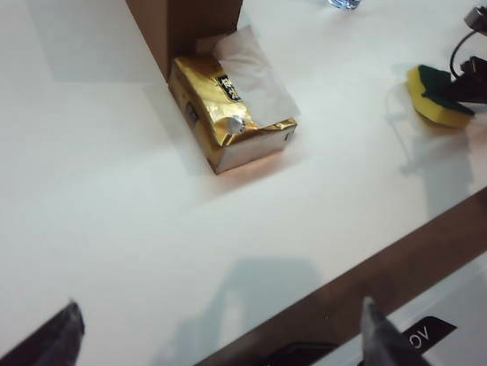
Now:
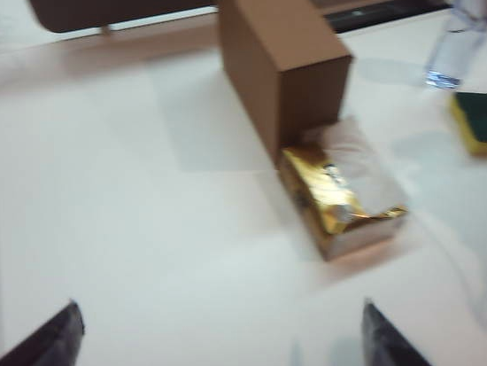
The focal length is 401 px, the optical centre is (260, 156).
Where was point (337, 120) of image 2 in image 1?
[234, 31]
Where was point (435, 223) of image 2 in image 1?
[322, 138]
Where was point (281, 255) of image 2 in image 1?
[171, 169]
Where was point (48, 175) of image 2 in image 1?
out of view
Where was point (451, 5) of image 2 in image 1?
out of view
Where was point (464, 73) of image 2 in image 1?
out of view
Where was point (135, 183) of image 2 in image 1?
[0, 91]
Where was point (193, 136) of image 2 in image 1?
[72, 41]
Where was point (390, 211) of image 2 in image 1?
[280, 123]
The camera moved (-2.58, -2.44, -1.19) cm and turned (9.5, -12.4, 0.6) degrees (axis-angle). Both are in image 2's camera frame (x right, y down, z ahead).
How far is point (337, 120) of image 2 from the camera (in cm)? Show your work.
Match in image 1: (234, 31)
Lens distortion: small
Corrected for the turn = (234, 31) rotated by (-9.5, 12.4, -0.6) degrees = (320, 100)
Disparity in y = 100 − 120 = -20 px
Pixels from centre = 100 − 156 = -56 px
Depth = (focal length × move down − pixels from centre × move ahead) / disparity = (401 × (-2.44) − (-56) × (-1.19)) / (-20) = (-978.44 − 66.64) / (-20) = -1045.08 / (-20) = 52.3 cm
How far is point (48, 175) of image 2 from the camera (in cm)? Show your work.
Match in image 1: out of view, so can't triangulate
Estimated depth ≈ 53.8 cm
